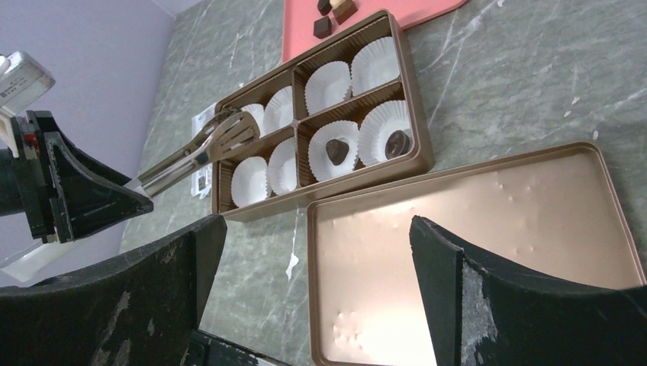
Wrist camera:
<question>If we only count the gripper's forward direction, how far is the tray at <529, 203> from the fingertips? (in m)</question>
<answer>0.105 metres or so.</answer>
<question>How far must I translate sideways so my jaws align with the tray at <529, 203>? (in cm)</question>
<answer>That's 19.6 centimetres to the right.</answer>
